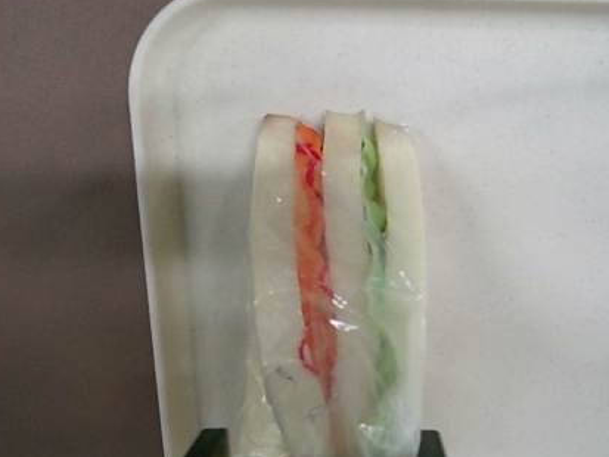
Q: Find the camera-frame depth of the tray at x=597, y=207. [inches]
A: The tray at x=597, y=207 sits about 7.5 inches away.
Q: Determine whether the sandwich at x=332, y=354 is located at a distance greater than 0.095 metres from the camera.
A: Yes
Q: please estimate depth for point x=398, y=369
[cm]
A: Around 13.3 centimetres.
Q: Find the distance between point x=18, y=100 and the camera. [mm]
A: It's about 208 millimetres away.
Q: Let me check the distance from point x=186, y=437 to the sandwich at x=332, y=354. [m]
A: It's about 0.115 metres.
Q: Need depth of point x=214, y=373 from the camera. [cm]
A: It's roughly 21.8 centimetres from the lens.
